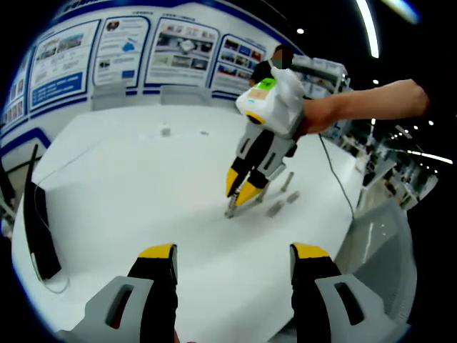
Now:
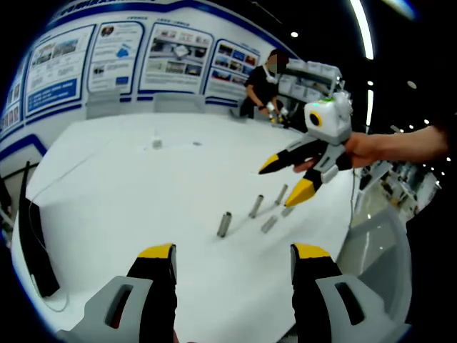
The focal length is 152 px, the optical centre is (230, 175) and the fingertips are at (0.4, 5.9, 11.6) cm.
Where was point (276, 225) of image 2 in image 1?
[282, 210]
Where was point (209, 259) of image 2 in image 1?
[213, 243]
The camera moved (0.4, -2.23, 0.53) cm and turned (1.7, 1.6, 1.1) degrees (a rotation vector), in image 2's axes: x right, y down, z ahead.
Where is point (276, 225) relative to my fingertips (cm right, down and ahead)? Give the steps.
Same point in image 1: (282, 210)
Lens distortion: too large to triangulate
Depth by eye ≈ 31.5 cm
Right of the camera ≈ 10.2 cm
Down from the camera ≈ 11.2 cm
From the fingertips = (right, down, depth) - fingertips = (10.2, 11.2, 31.5) - (0.4, 5.9, 11.6) = (9.8, 5.3, 19.9) cm
Would closing now pinch that exact spot? no
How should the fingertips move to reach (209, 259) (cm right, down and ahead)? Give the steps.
Same point in image 1: (213, 243)
Lens distortion: too large to triangulate
Depth by eye ≈ 21.5 cm
Right of the camera ≈ -3.4 cm
Down from the camera ≈ 13.6 cm
From the fingertips = (right, down, depth) - fingertips = (-3.4, 13.6, 21.5) - (0.4, 5.9, 11.6) = (-3.8, 7.7, 9.9) cm
Would closing now pinch that exact spot? no
